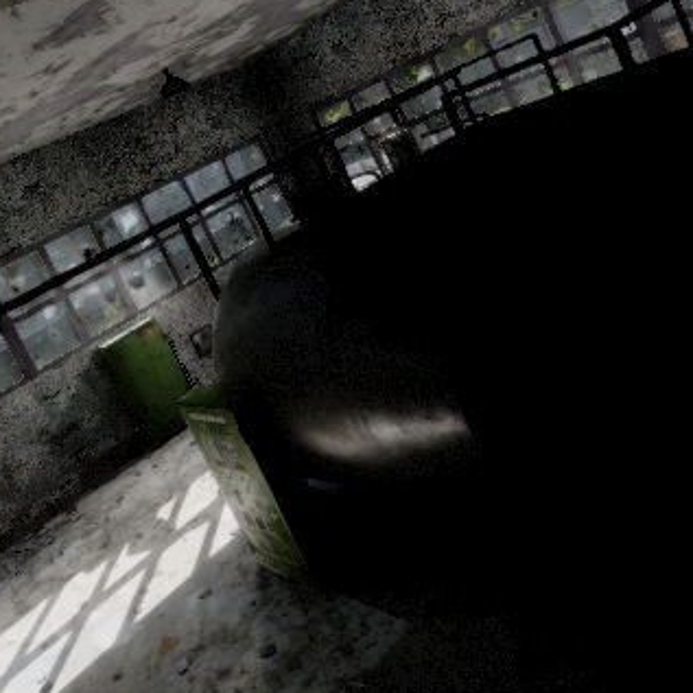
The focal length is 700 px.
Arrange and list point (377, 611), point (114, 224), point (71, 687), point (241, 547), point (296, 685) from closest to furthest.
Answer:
point (296, 685) → point (377, 611) → point (71, 687) → point (241, 547) → point (114, 224)

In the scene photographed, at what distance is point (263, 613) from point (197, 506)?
3.50 meters

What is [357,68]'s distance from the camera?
1567 cm

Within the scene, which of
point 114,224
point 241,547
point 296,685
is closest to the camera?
point 296,685

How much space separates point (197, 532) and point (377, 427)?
5107 mm

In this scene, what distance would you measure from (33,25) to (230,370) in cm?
475

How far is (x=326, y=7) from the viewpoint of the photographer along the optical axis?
47.0 ft

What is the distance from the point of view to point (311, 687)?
750cm

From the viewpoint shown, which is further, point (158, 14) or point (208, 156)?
point (208, 156)

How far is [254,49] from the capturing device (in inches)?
598

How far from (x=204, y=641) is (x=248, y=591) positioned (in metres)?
0.82

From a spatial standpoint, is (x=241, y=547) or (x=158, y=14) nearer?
(x=158, y=14)

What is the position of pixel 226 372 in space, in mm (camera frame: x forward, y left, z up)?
(9038, 1589, -302)

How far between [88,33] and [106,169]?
8.12 meters

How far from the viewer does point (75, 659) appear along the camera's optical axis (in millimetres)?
9367

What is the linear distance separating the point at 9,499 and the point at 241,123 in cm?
1028

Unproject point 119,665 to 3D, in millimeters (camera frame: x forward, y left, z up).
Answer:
(8912, 2842, -3826)

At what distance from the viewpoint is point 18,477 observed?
44.4 ft

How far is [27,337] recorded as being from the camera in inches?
1285

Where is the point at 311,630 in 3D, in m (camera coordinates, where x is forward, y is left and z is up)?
(8.22, 0.47, -2.99)

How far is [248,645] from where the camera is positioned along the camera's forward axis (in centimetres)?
837

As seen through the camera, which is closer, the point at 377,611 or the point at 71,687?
the point at 377,611

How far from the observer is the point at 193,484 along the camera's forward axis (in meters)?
12.7
